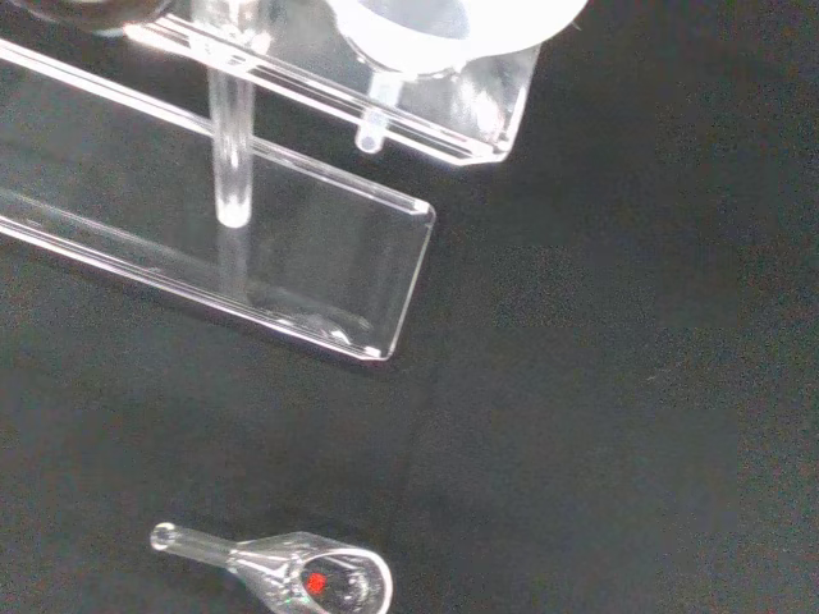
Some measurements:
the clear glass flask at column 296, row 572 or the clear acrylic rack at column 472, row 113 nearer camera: The clear acrylic rack.
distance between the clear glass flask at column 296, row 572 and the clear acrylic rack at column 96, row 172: 8.8 in.
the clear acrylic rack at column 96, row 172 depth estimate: 15.8 in.
